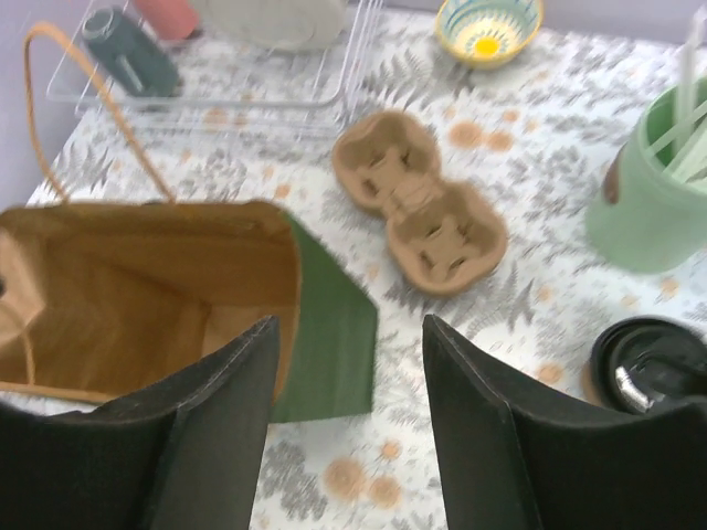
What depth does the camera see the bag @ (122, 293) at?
~36.3 centimetres.
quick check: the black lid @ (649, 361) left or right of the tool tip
Right.
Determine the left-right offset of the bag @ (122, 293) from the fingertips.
Left by 19.5 centimetres.
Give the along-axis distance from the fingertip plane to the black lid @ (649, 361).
~7.0 centimetres.
